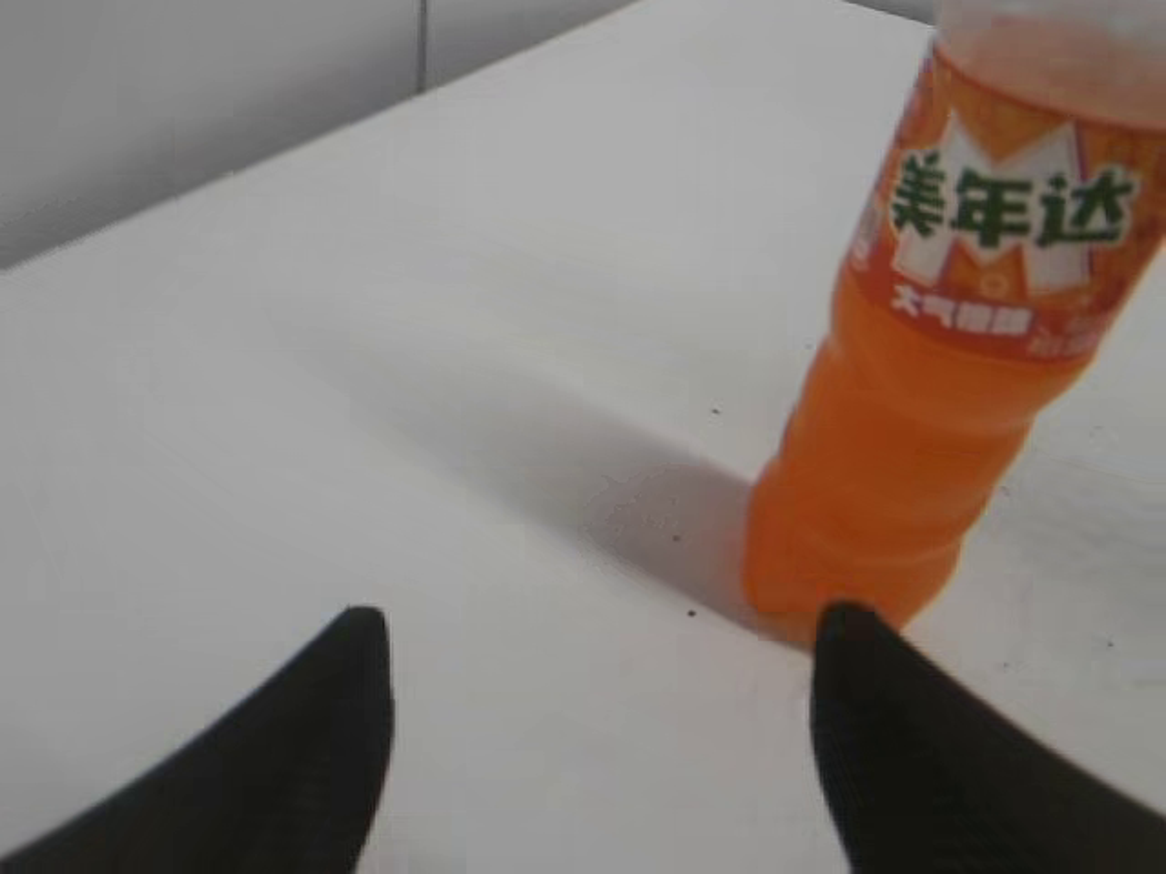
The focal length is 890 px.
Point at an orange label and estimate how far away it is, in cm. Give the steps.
Position in the image: (1013, 223)
Edges: (968, 349), (1054, 111)
Size in the image = √((1054 − 968)² + (349 − 111)²) = 253 px
Physical size ≈ 5.2 cm
Distance = focal length × physical size / size in the image = 890 × 5.2 / 253 = 18.3 cm
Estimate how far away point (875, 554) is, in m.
0.240
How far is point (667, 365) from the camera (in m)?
0.336
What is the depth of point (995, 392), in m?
0.204
